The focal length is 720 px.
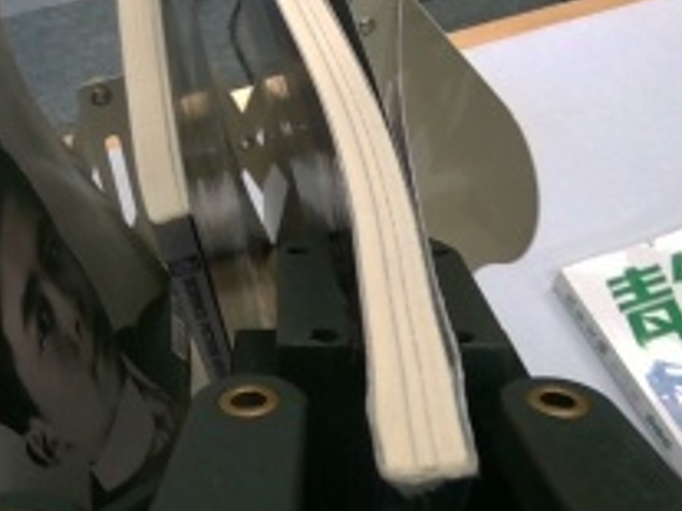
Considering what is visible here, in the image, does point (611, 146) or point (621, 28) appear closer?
point (611, 146)

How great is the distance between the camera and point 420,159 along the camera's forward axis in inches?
14.60

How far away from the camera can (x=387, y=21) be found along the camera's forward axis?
0.352 metres

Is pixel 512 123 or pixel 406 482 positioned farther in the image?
pixel 512 123

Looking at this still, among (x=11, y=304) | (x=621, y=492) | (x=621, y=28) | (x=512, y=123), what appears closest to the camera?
(x=621, y=492)

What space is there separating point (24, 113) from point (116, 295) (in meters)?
0.092

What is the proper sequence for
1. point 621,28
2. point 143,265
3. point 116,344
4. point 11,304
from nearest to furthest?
point 11,304 → point 116,344 → point 143,265 → point 621,28

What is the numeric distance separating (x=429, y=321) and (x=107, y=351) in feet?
0.846

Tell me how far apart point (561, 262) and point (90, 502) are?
12.81 inches

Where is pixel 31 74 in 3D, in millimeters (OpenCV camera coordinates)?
(-664, -387, 1529)

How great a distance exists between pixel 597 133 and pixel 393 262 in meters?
0.504

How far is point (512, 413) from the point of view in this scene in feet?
0.244

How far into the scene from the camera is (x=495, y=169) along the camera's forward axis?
1.013ft

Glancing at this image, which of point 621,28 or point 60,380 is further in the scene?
point 621,28

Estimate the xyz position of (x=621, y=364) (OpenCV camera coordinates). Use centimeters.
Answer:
(15.8, 6.2, 40.5)

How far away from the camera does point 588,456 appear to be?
2.66 inches

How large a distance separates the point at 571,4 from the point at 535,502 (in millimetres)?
679

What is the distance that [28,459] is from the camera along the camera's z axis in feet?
0.733

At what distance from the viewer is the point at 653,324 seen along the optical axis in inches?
16.50

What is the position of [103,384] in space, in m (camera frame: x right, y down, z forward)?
(-0.100, 0.054, 0.295)

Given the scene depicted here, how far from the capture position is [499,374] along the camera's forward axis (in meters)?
0.085

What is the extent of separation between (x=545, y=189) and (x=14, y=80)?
351 mm

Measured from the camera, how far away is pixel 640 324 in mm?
419
